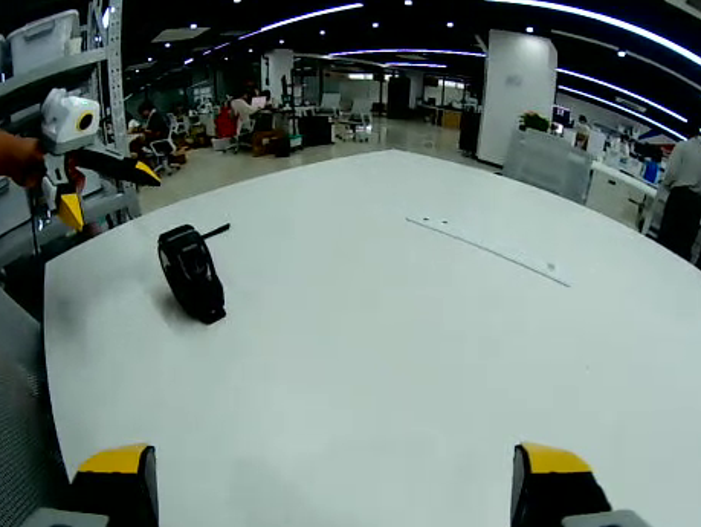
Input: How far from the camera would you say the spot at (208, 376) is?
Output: ~0.248 m.
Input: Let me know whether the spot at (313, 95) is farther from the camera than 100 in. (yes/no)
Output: Yes.
